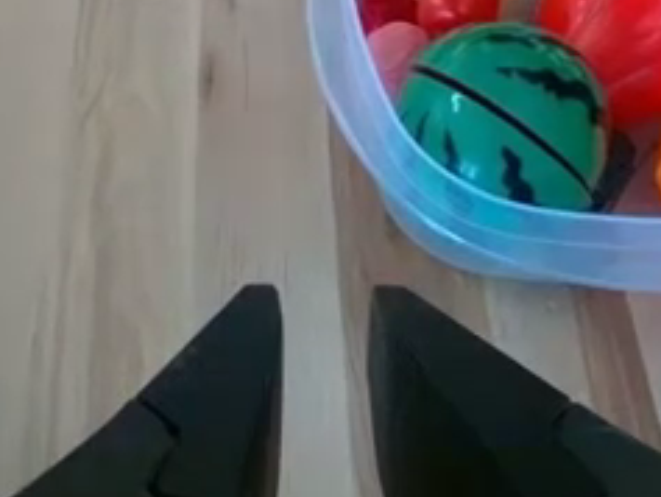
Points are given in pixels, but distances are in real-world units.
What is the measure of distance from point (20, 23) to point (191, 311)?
0.127 meters

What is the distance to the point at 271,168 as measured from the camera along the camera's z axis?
0.290m

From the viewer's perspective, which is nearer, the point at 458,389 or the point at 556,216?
the point at 458,389

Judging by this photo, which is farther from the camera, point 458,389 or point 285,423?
point 285,423

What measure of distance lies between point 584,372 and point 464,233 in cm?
5.3

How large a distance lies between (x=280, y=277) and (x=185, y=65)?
3.43 inches

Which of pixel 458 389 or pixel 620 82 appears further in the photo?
pixel 620 82

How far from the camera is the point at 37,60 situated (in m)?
0.299

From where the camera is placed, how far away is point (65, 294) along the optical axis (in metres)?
0.259

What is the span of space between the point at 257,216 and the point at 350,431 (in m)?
0.072

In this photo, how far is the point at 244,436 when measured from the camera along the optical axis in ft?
0.229

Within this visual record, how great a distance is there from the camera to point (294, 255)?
0.275 m

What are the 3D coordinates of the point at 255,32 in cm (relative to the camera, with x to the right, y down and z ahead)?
(-2.7, -7.8, 31.8)

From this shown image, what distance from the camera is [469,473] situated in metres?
0.074

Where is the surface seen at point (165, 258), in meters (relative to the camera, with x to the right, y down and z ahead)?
(-0.050, 0.003, 0.269)

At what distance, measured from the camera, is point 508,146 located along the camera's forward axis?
0.798 ft

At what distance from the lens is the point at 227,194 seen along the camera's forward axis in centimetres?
28.3
